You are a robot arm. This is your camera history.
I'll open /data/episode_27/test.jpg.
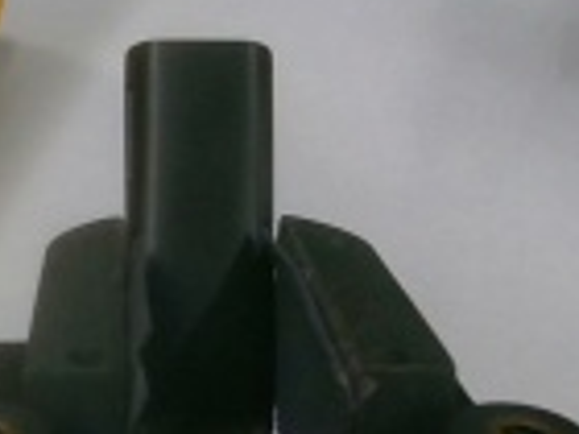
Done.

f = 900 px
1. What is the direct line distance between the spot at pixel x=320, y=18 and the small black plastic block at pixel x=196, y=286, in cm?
36.3 cm.
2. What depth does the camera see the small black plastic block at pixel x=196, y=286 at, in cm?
9.3 cm.
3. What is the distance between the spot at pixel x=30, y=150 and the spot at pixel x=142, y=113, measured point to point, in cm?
28.0 cm.
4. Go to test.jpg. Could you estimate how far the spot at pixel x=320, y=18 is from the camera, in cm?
44.1 cm.
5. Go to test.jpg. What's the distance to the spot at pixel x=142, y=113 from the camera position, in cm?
9.6 cm.
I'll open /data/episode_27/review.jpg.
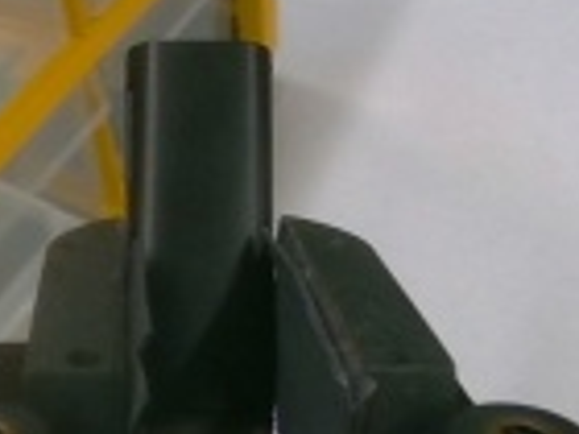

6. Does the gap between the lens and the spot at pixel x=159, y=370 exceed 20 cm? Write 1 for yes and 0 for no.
0
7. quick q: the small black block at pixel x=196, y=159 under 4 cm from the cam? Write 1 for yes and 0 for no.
0
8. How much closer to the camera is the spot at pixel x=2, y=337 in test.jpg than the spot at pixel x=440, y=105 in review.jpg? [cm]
18.2 cm.
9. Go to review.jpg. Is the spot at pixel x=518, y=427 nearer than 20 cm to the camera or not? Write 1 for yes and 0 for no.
1
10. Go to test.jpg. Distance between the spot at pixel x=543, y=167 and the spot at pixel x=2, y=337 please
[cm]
22.4 cm.
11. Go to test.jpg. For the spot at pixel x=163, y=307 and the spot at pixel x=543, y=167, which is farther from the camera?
The spot at pixel x=543, y=167.
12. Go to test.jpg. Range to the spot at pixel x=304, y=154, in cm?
37.5 cm.
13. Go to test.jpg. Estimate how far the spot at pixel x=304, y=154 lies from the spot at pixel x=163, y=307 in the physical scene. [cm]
28.7 cm.
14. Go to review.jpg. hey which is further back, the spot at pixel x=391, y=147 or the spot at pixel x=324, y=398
The spot at pixel x=391, y=147.
